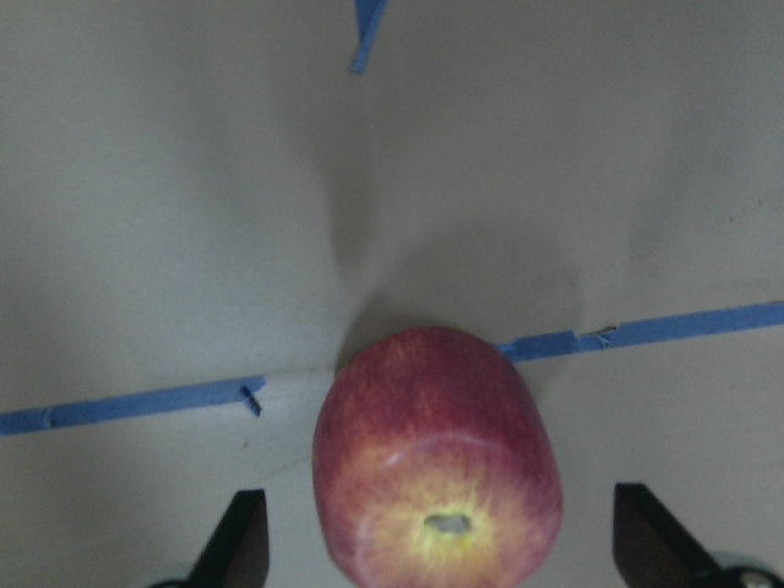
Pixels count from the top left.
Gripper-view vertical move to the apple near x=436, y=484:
up
